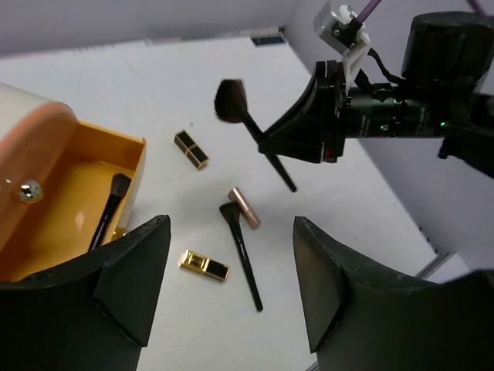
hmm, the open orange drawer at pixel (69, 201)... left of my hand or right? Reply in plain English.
For alignment with the open orange drawer at pixel (69, 201), the direction of travel is left.
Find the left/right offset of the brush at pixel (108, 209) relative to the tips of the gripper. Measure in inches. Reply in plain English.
Measured left/right from the fingertips, the brush at pixel (108, 209) sits 6.3 in left.
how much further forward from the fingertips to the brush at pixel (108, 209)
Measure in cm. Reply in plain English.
Ignoring sideways offset, the brush at pixel (108, 209) is ahead of the fingertips along the approach axis by 13.5 cm.
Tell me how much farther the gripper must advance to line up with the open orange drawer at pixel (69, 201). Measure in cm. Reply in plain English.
Counting only the direction the gripper points, the open orange drawer at pixel (69, 201) is ahead of the jaw tips by 13.9 cm.
